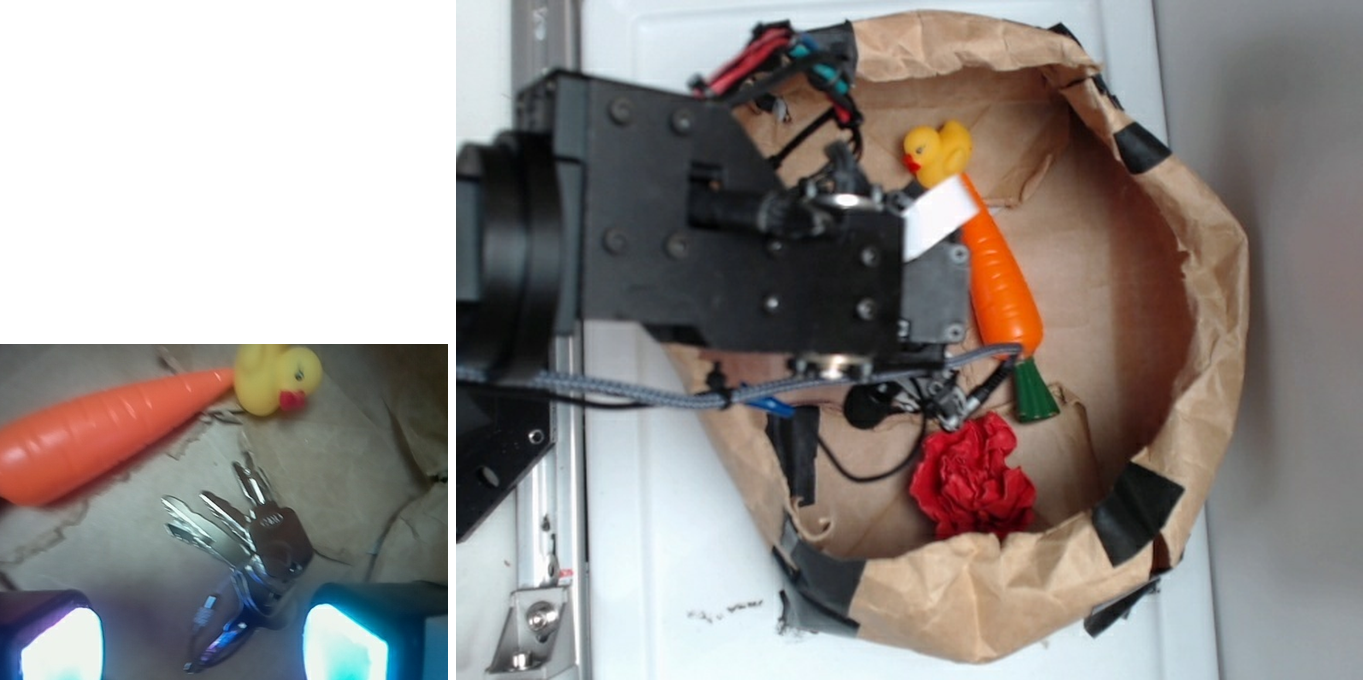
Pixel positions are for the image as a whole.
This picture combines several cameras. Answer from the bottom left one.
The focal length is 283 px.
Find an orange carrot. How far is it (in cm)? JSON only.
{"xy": [97, 434], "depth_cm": 9.0}
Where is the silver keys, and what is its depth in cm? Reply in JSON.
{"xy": [247, 557], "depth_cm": 11.1}
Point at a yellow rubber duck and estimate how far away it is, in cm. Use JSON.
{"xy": [275, 370], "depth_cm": 9.5}
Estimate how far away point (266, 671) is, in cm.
10.7
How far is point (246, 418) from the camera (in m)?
0.116
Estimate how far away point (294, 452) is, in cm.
11.8
